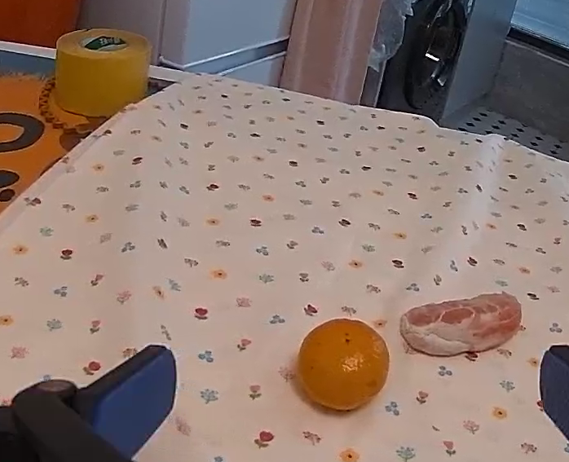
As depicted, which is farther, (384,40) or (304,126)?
(384,40)

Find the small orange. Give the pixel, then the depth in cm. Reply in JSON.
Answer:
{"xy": [343, 363], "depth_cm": 24.4}

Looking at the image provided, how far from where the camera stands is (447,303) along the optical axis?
31.0 centimetres

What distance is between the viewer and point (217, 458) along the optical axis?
22.6 centimetres

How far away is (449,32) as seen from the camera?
6.285 ft

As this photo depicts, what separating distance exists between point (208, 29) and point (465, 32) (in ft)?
4.521

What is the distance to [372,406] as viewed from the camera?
260 millimetres

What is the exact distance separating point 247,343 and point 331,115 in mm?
295

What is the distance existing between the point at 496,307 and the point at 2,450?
0.861ft

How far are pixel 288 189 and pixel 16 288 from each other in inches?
7.61

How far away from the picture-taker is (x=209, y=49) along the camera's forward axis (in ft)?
3.361

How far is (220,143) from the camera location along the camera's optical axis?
441 mm

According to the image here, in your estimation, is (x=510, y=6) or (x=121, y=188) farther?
(x=510, y=6)

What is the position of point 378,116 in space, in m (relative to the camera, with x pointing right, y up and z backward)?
(0.086, 0.106, -0.549)

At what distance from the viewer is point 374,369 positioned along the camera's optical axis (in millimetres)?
246

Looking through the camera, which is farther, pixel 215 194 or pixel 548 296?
pixel 215 194

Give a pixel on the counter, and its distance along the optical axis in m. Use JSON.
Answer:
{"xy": [237, 219], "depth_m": 0.369}

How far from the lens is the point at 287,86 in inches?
49.49

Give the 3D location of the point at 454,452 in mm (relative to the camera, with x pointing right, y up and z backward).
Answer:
(71, -96, -243)
